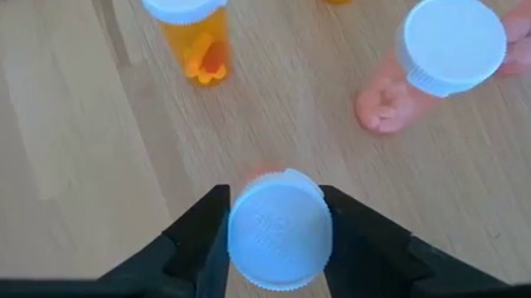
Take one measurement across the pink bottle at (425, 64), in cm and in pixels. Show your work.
True size ≈ 2.1 cm
Endpoints: (402, 24), (444, 96)
Size in pixels = √((444 − 402)² + (96 − 24)²) = 83 px
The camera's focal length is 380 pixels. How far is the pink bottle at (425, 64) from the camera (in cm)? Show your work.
Distance from the camera = focal length × true size / size in pixels = 380 × 2.1 / 83 = 9.6 cm
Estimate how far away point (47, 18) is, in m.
0.35
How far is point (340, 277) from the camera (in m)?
0.08
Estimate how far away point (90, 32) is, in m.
0.34
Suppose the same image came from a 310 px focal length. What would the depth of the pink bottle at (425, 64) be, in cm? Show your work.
Distance from the camera = focal length × true size / size in pixels = 310 × 2.1 / 83 = 7.8 cm
